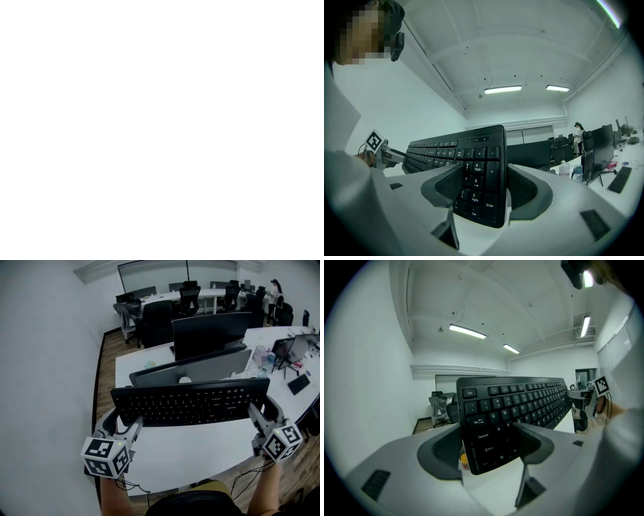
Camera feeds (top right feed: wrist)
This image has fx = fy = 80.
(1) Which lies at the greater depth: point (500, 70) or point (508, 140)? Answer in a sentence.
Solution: Point (508, 140) sits farther back.
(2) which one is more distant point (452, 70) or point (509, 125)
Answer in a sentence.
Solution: It would be point (509, 125).
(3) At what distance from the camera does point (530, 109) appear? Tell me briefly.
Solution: Approximately 319cm.
